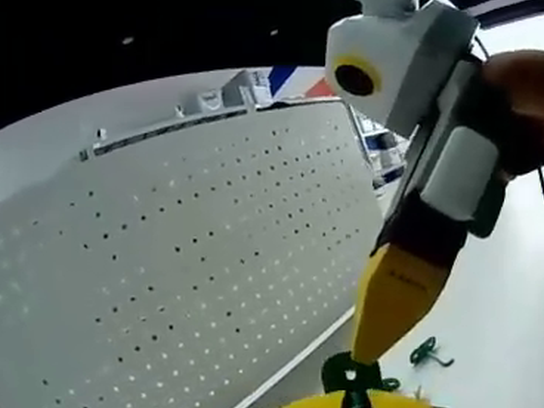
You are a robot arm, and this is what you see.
Q1. whether the small green metal hook near (x=354, y=376) is farther from the viewer than the spot at (x=312, y=247)
[1] Yes [2] No
A1. 2

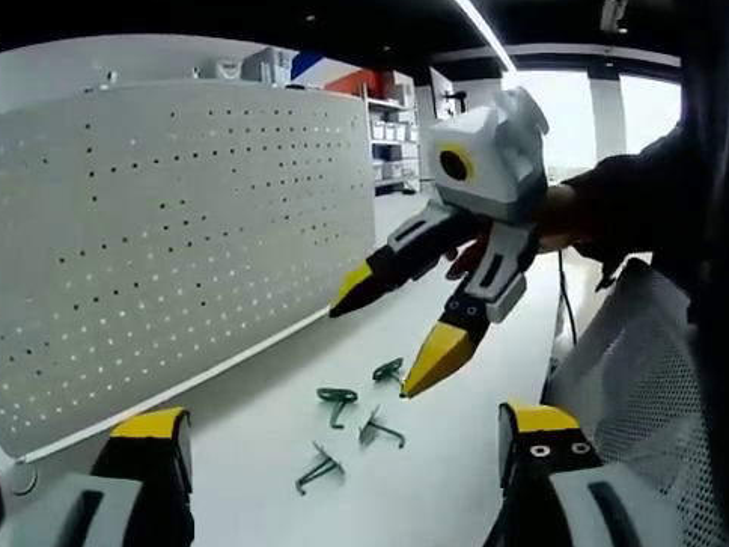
Q2. whether the white table near (x=249, y=519) is farther from the viewer than the spot at (x=169, y=278)
[1] No [2] Yes
A2. 1

